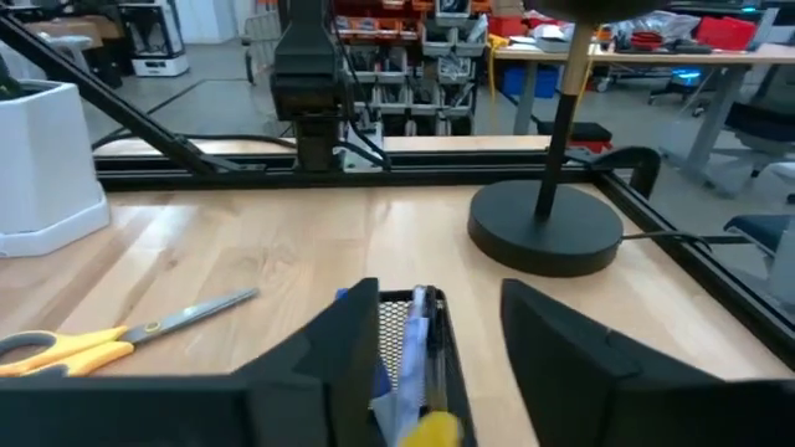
Expressed in the hand's own frame, the displacement to the yellow-handled scissors at (76, 354) is 0.234 m to the left, 0.124 m down and 0.128 m forward.
